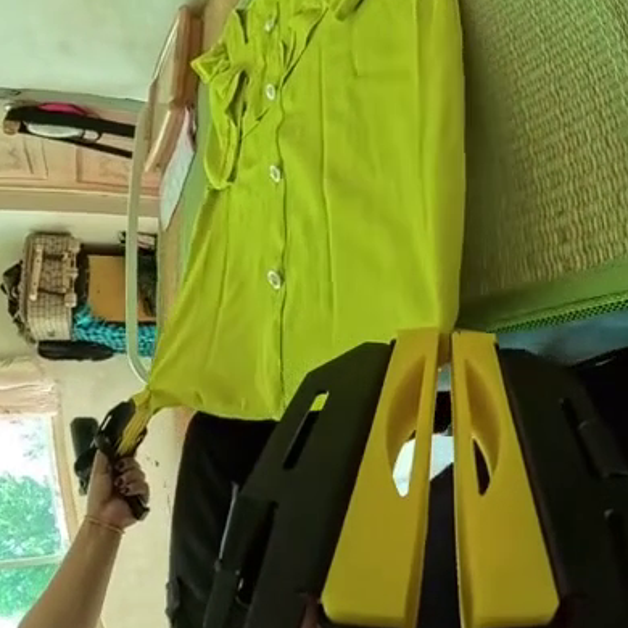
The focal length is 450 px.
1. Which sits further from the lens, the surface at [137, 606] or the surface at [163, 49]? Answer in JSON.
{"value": "surface at [137, 606]"}
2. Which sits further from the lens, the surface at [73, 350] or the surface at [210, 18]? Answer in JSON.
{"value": "surface at [73, 350]"}
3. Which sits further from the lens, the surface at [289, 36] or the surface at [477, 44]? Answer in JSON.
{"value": "surface at [289, 36]"}
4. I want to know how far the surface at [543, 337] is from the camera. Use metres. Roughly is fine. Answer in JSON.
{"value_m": 0.3}
